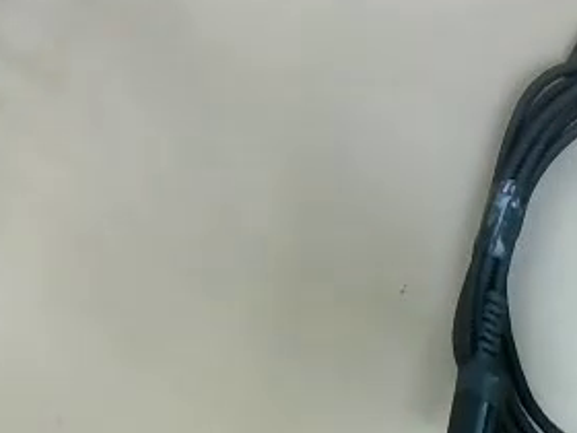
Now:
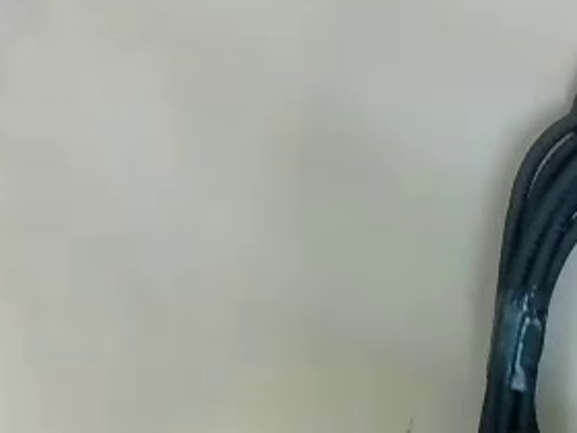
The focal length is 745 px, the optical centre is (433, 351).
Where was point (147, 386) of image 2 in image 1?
[195, 223]
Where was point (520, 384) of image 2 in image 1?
[499, 254]
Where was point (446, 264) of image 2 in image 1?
[453, 161]
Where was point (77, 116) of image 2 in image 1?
[182, 3]
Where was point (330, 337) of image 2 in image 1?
[354, 202]
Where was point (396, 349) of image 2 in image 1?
[404, 220]
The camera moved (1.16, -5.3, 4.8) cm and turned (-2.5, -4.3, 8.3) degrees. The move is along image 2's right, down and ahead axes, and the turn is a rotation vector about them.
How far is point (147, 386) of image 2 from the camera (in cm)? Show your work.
In image 1: (195, 223)
Lens distortion: too large to triangulate
Estimated depth ~ 19.8 cm
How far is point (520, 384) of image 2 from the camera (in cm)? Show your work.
In image 1: (499, 254)
Lens distortion: small
Corrected for the turn = (499, 254) rotated by (2.5, 4.3, -8.3) degrees = (539, 207)
Parallax in y = 207 - 384 = -177 px
Pixels from centre = 207 - 351 = -144 px
Depth = (focal length * move down - pixels from centre * move ahead) / parallax = (745 * (-5.3) - (-144) * 4.8) / (-177) = (-3948.5 - (-691.2)) / (-177) = -3257.3 / (-177) = 18.4 cm
